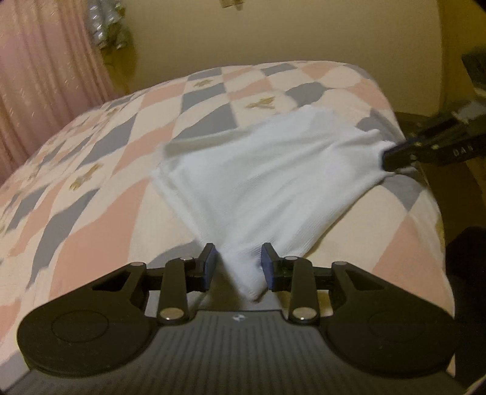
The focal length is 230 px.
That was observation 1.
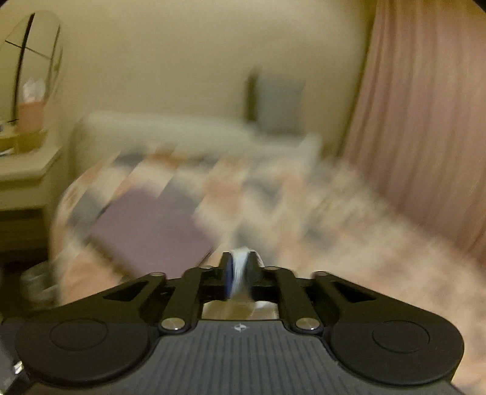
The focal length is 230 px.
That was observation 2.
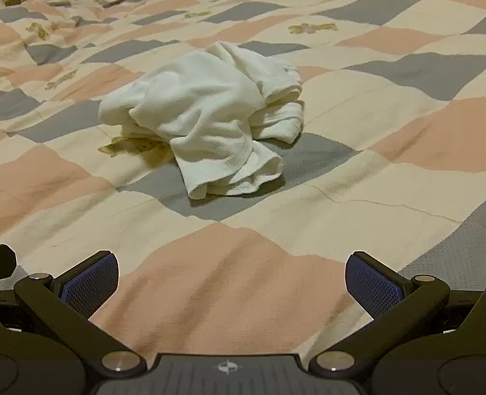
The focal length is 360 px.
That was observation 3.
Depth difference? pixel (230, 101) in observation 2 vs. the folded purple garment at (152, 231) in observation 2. about 76.5 cm
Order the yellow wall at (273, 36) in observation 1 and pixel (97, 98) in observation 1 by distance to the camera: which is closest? the yellow wall at (273, 36) in observation 1
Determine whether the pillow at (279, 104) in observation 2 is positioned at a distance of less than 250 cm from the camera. yes
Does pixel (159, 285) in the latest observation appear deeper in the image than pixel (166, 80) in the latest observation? no
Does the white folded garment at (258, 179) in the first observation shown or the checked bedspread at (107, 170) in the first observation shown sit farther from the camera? the checked bedspread
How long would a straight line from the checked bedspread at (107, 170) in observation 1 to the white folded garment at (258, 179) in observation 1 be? about 30.2 cm
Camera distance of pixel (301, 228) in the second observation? about 75.5 cm
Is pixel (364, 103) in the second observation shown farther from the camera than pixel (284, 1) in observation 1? yes
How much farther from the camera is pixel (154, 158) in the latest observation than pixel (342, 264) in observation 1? 26.9 cm
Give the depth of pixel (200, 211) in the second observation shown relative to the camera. about 62.5 cm
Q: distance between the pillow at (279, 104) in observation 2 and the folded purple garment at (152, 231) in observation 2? about 115.0 cm
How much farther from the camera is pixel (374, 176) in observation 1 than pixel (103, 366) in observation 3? 12.7 cm
